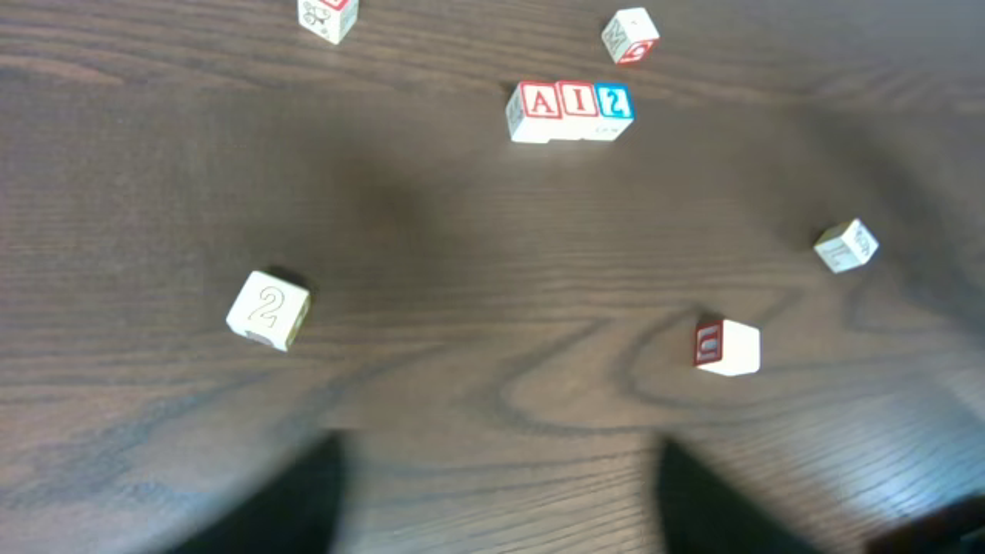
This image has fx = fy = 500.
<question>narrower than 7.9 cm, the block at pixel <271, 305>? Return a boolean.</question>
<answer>true</answer>
